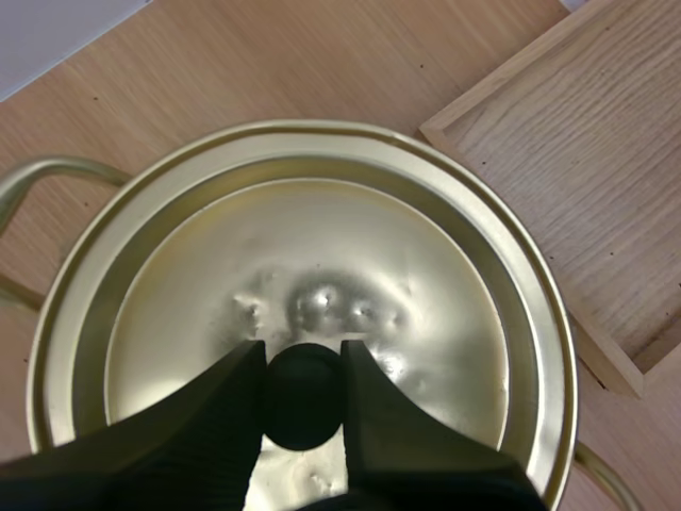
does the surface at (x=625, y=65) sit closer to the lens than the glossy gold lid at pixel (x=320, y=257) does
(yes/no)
no
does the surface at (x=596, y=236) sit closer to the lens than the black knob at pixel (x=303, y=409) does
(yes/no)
no
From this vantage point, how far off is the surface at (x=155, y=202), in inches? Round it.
5 in
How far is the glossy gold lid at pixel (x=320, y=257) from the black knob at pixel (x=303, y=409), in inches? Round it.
2 in
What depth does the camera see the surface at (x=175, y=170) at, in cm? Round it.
13 cm
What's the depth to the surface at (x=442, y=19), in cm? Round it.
23 cm
